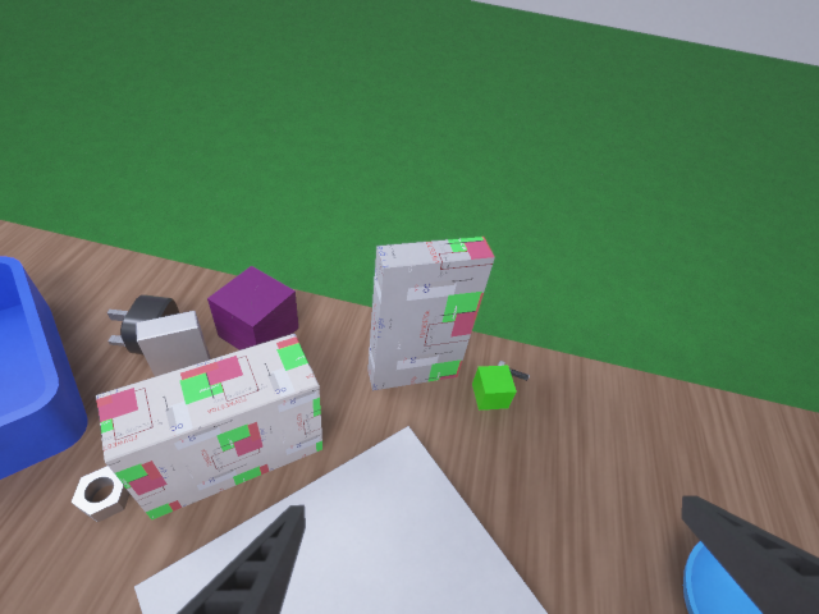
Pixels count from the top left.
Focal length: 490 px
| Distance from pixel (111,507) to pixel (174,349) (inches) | 4.1 in |
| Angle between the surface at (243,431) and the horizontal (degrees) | 90° |
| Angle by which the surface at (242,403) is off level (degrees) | 2° |
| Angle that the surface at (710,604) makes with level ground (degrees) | 0° |
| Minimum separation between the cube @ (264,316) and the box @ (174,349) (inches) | 0.7 in |
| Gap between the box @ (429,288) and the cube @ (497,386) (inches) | 0.5 in |
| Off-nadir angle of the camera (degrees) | 42° |
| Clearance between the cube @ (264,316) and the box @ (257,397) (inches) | 1.8 in |
